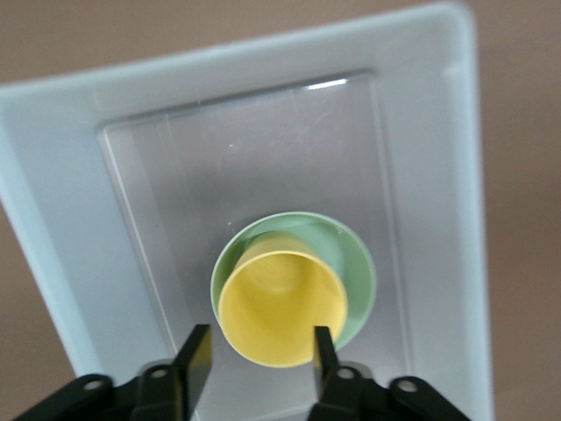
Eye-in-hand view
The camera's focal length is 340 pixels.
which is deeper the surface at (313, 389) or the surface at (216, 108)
The surface at (313, 389) is deeper.
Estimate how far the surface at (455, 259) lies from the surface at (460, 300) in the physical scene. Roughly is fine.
My estimate is 0.03 m.
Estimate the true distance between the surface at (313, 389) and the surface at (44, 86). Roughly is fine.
Somewhere around 0.31 m.
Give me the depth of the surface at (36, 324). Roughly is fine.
Roughly 0.28 m.
